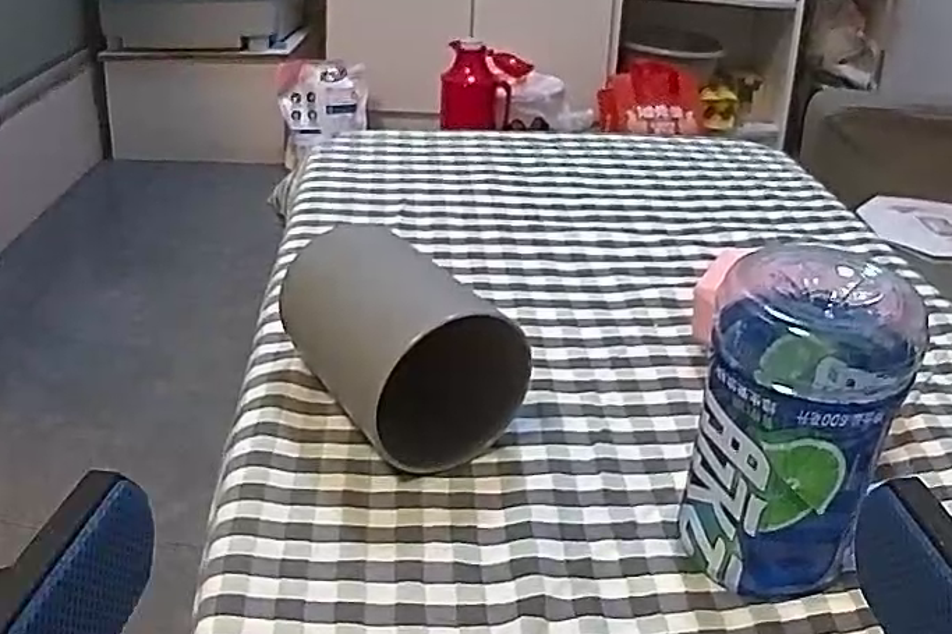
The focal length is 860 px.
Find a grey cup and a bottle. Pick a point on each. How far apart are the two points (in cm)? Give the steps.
Grey cup: pixel (404, 330), depth ≈ 30.8 cm
Bottle: pixel (823, 337), depth ≈ 24.2 cm
Gap across the image ≈ 13.1 cm
Depth gap = 30.8 - 24.2 = 6.6 cm
Total distance = √(gap across the image² + depth gap²) = √(13.1² + 6.6²) = 14.7 cm
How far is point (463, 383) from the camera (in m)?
0.36
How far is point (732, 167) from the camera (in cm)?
67.0
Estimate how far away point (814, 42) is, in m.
2.26
